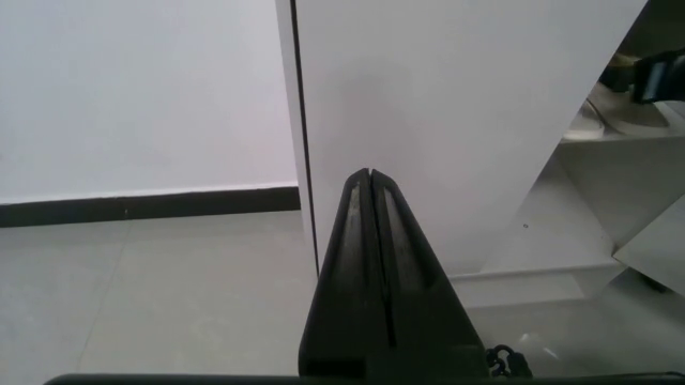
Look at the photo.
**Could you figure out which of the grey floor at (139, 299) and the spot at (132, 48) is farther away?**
the grey floor at (139, 299)

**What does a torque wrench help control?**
How tightly a fastener is turned

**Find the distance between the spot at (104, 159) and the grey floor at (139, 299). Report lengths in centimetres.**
23.3 centimeters

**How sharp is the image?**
Somewhat soft and grainy

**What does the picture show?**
A black gripper points toward a white cabinet panel, with a pale tiled floor, a white wall with a dark baseboard, and an open shelf at the right.

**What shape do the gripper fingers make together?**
A tapering wedge, narrow at the tip

